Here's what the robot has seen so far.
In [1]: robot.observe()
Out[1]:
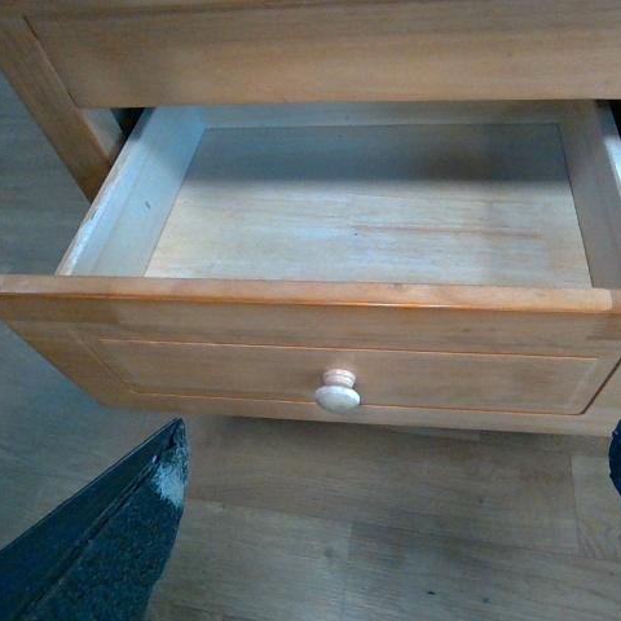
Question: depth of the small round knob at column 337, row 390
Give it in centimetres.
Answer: 27.8

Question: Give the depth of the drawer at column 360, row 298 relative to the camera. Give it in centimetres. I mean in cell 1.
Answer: 23.5

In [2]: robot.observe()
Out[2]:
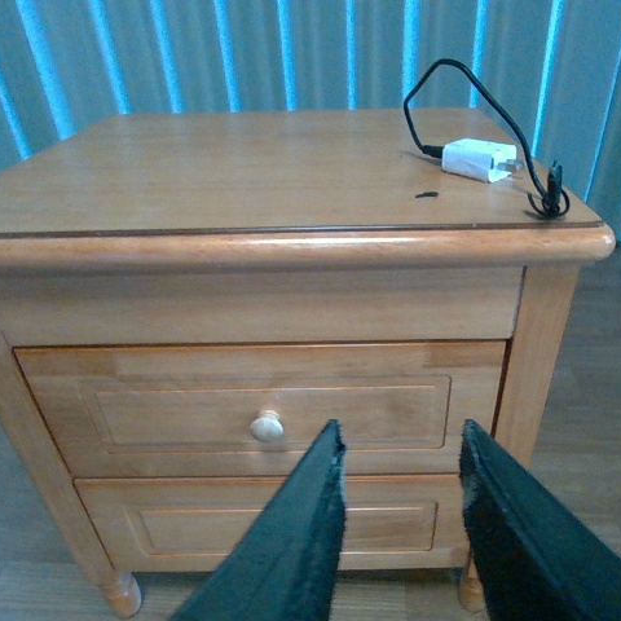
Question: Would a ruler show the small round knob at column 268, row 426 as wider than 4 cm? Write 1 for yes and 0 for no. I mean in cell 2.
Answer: 0

